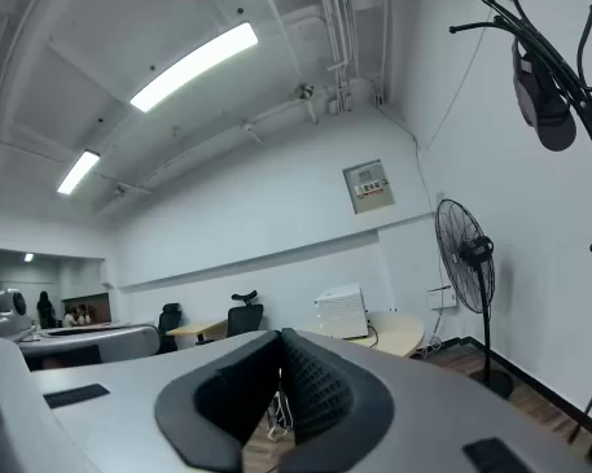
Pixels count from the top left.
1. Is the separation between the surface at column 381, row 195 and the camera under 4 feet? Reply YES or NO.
NO.
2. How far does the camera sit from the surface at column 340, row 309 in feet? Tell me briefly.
Around 3.6 feet.
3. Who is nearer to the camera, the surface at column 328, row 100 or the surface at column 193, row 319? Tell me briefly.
the surface at column 328, row 100
